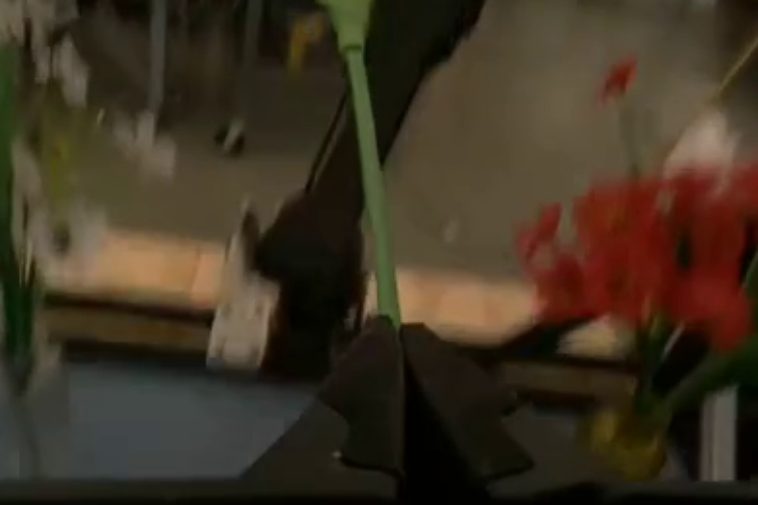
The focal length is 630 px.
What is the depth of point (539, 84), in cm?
407.1
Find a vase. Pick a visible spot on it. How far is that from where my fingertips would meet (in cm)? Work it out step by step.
Where the fingertips would meet: at (408, 356), depth ≈ 11.0 cm
Vase: at (628, 443), depth ≈ 44.5 cm
Ahead = object depth - fingertip depth = 44.5 - 11.0 = 33.5 cm
Right of the fingertips ≈ 18.8 cm
Down from the fingertips ≈ 12.2 cm
Distance = √(ahead² + right² + down²) = √(33.5² + 18.8² + 12.2²) = 40.3 cm
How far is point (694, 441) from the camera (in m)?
0.575
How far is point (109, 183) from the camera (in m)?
2.326
